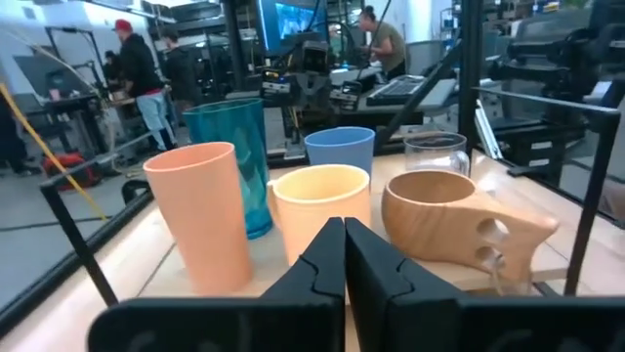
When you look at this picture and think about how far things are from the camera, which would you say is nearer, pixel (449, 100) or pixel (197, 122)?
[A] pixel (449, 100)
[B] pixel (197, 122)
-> [B] pixel (197, 122)
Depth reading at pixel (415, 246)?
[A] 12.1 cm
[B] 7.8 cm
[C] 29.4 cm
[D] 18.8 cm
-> [C] 29.4 cm
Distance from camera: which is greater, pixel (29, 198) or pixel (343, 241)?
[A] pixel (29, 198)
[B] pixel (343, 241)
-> [A] pixel (29, 198)
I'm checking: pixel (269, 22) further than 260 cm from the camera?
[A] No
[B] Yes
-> [A] No
